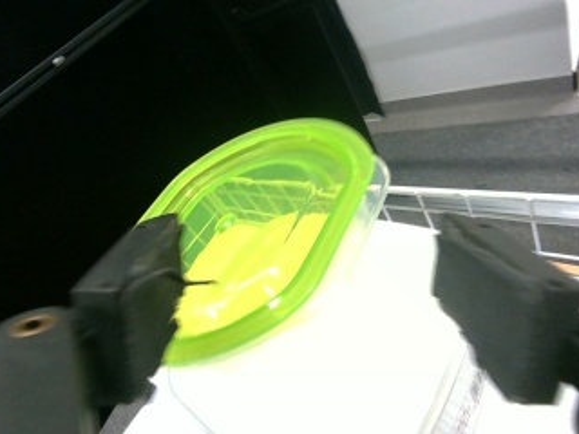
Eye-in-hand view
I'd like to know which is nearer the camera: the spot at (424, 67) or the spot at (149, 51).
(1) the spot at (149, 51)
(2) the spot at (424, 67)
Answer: (1) the spot at (149, 51)
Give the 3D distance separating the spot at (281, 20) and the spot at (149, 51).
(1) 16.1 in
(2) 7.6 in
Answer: (1) 16.1 in
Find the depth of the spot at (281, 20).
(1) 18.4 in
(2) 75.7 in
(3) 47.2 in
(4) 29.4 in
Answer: (3) 47.2 in
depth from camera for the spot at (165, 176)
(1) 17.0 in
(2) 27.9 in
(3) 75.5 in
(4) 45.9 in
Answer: (4) 45.9 in
